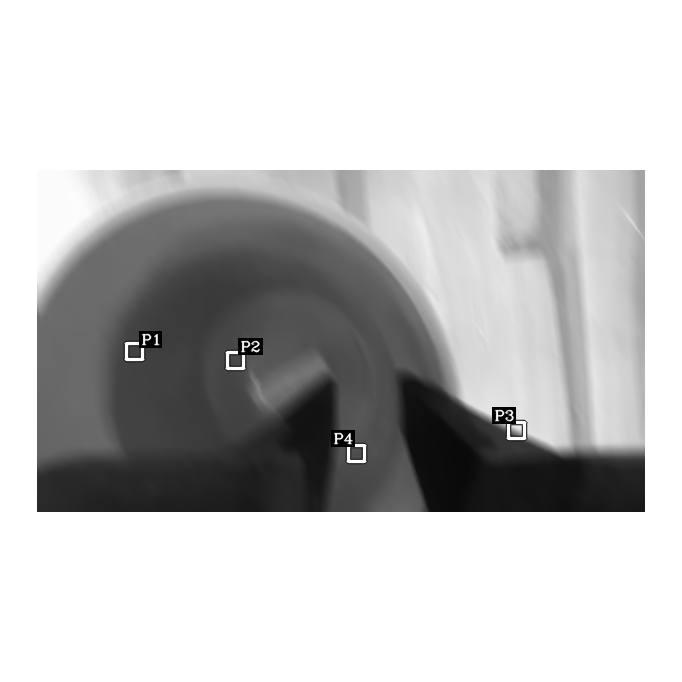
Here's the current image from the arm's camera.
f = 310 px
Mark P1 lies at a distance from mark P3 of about twenty-one centimetres.
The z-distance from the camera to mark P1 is thirteen centimetres.
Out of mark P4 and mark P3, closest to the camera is mark P4.
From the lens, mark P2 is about sixteen centimetres away.
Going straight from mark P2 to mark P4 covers seven centimetres.
